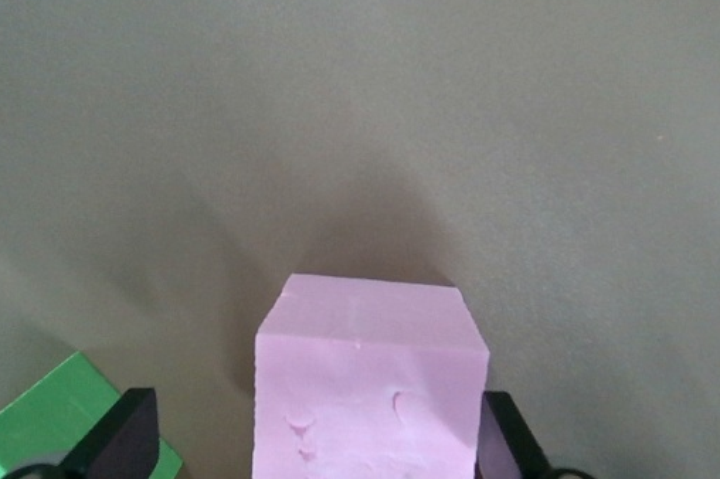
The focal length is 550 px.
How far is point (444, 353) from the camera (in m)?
0.14
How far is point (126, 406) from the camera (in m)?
0.14
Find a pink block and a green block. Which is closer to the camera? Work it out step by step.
Pink block: pixel (372, 374), depth ≈ 14.5 cm
Green block: pixel (54, 414), depth ≈ 18.5 cm
Compare the depths: 14.5 < 18.5
Closer: pink block
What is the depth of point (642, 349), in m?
0.20
